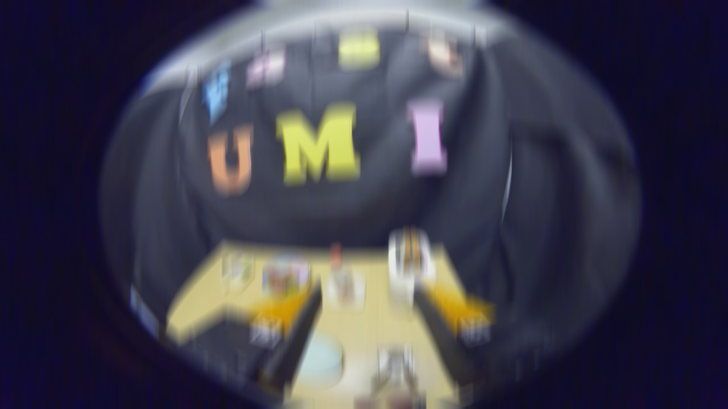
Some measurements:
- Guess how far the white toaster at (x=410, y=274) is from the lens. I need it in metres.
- Around 0.425 metres.
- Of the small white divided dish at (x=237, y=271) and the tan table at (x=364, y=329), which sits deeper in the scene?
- The small white divided dish.
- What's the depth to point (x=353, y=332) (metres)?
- Around 0.393 metres.
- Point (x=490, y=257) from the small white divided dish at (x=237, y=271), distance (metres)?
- Around 1.250 metres.
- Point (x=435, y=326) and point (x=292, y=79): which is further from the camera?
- Point (x=292, y=79).
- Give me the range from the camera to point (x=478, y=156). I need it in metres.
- Around 0.674 metres.
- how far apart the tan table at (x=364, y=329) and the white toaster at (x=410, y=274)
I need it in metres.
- Around 0.235 metres.
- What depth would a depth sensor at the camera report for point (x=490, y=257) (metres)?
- Around 0.805 metres.
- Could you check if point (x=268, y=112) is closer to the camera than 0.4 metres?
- Nope.
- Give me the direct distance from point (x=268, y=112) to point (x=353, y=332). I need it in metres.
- Around 1.014 metres.
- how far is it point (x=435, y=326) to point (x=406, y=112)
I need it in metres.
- Around 0.787 metres.
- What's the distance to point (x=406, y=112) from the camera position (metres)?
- Around 0.647 metres.
